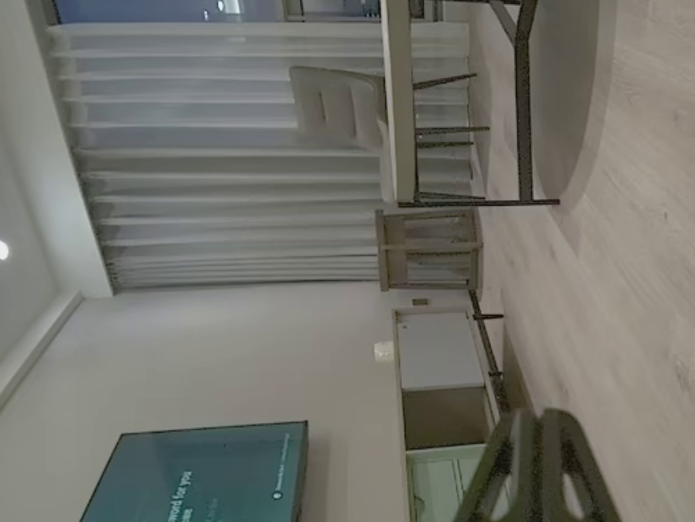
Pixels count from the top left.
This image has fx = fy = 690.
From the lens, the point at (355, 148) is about 425.9 centimeters away.
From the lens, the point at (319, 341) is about 417.6 centimeters away.
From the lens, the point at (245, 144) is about 451.2 centimeters away.
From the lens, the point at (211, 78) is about 438.5 centimeters away.
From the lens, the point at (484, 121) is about 341.6 centimeters away.
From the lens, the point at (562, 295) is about 193.2 centimeters away.
